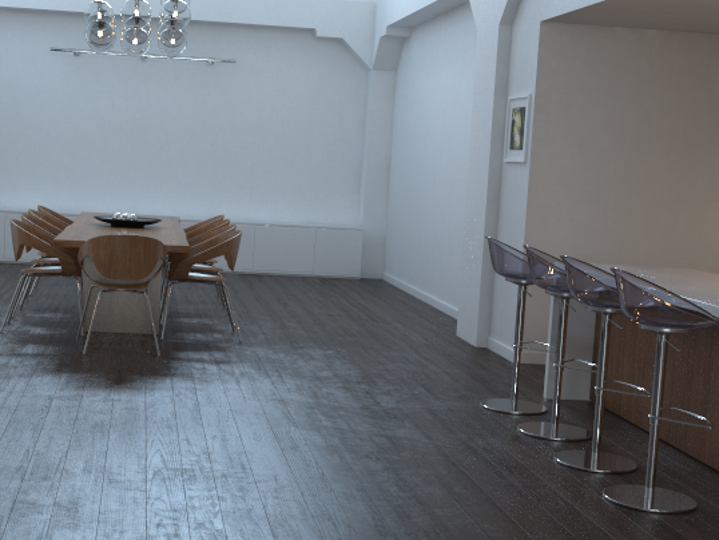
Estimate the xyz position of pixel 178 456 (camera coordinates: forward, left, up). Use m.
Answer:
(5.48, 0.84, -0.87)

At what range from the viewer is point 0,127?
45.8 ft

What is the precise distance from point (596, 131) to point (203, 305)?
161 inches

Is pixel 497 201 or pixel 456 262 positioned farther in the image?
pixel 456 262

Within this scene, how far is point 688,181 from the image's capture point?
898 cm

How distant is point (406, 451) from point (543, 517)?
111 centimetres

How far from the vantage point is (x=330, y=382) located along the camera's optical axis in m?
7.57

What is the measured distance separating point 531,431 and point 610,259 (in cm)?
276

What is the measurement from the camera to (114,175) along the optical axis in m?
14.3

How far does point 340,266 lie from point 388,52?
2.63m

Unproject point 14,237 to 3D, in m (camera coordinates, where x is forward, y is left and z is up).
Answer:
(8.68, 2.57, 0.24)

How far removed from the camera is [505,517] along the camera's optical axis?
490cm

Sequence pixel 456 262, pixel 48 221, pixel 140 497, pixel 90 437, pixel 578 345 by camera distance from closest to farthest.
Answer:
pixel 140 497 → pixel 90 437 → pixel 578 345 → pixel 48 221 → pixel 456 262

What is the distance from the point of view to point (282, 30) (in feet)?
47.4

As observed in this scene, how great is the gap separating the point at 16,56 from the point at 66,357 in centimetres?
719

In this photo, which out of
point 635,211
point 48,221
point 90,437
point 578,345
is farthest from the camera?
point 48,221

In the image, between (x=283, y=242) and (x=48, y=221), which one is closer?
(x=48, y=221)

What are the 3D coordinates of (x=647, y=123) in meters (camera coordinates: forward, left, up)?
(8.88, -2.11, 1.08)

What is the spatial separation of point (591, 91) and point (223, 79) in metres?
6.61

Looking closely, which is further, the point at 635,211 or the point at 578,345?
the point at 635,211

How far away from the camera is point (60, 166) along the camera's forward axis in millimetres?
14138

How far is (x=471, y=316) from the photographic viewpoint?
9.72 meters

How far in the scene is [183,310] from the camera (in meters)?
10.5
